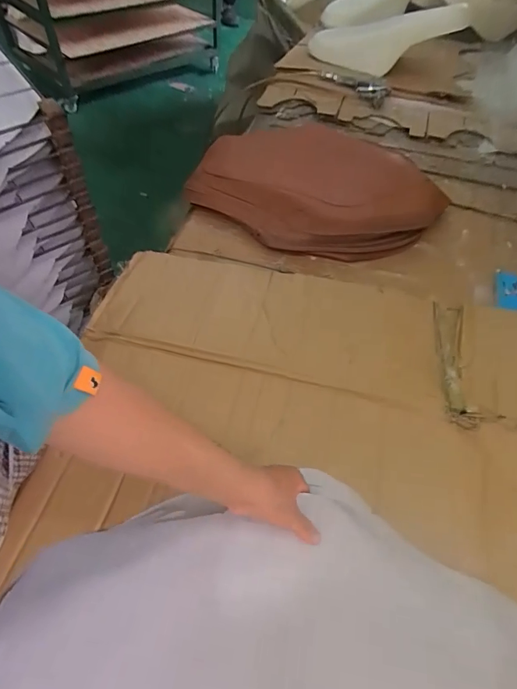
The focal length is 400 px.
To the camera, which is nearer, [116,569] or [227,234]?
[116,569]

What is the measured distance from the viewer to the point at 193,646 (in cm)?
44.3

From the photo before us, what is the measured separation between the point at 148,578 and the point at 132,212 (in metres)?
1.751

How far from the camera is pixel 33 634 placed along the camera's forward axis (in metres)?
0.432

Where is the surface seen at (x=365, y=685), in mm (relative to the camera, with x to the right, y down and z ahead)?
(111, 352, 416)

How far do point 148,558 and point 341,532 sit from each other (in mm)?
228

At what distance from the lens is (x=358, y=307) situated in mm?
710

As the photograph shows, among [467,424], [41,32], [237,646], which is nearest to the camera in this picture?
[237,646]

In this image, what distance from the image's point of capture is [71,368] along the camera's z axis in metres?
0.334

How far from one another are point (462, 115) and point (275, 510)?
1.236 m

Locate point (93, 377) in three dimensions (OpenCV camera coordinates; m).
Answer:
(-0.141, 0.029, 0.346)

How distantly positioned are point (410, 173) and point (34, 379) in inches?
39.47

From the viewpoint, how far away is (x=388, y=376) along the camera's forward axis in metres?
0.624

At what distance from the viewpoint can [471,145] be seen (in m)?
1.099

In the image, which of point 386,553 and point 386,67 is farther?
point 386,67

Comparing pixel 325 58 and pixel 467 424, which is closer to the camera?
pixel 467 424

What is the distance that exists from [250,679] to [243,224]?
0.745 metres

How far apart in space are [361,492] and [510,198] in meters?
0.856

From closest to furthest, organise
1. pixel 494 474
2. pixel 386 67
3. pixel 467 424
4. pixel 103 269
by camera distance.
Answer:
pixel 494 474 → pixel 467 424 → pixel 103 269 → pixel 386 67

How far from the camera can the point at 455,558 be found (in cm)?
48.4

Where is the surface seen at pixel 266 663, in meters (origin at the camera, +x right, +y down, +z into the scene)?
(0.009, 0.342, 0.432)

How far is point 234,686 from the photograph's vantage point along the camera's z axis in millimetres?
425

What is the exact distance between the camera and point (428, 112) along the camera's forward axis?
1.141 m
